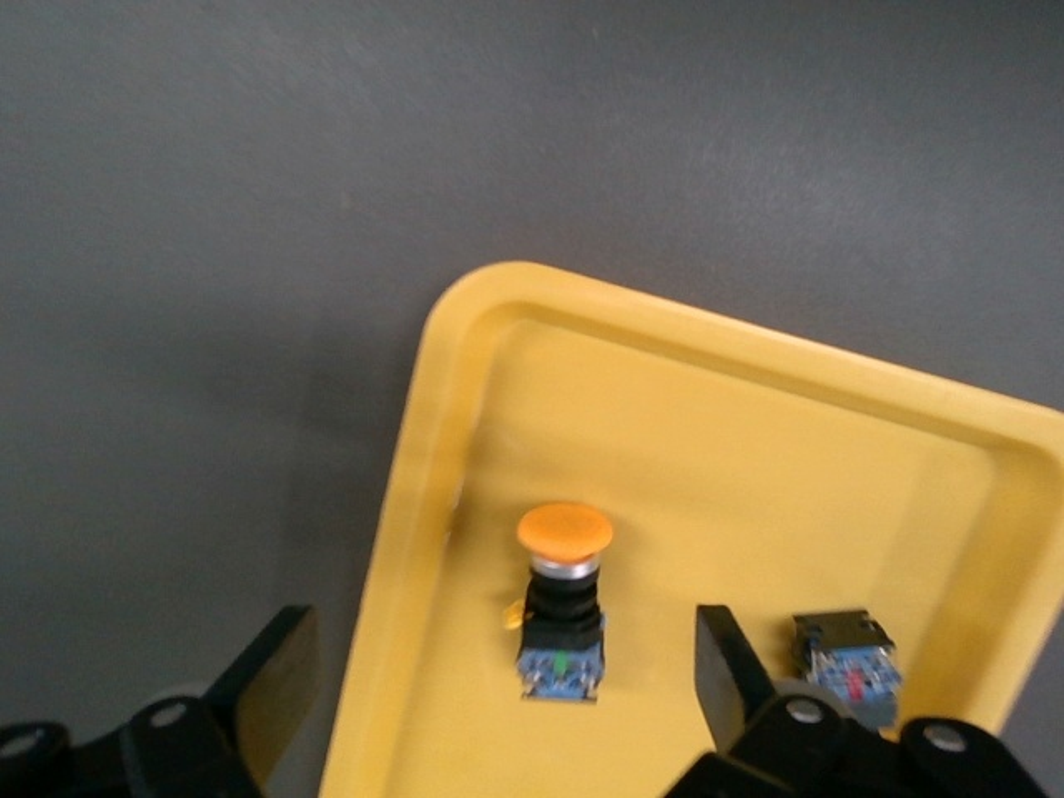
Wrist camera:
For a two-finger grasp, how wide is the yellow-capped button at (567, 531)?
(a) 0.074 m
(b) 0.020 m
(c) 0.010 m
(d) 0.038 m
(d) 0.038 m
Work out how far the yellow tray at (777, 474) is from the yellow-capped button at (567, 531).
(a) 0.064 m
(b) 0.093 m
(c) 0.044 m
(b) 0.093 m
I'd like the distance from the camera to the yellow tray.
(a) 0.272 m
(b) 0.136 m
(a) 0.272 m
